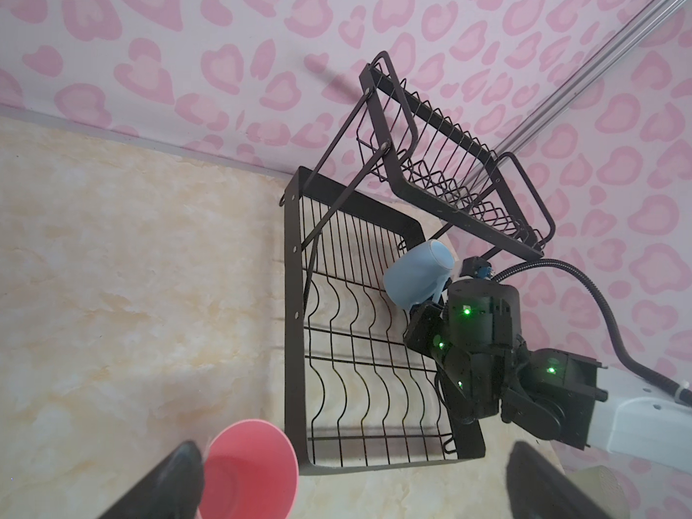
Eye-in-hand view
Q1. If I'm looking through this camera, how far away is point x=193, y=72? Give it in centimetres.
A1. 45.5 cm.

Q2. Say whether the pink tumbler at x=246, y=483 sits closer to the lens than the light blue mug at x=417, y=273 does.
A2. Yes.

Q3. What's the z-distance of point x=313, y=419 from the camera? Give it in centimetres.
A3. 38.1 cm.

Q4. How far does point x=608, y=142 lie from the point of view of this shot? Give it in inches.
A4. 26.2 in.

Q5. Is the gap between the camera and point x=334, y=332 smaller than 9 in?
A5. No.

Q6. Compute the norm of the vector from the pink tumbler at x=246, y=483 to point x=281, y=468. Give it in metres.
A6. 0.060 m.

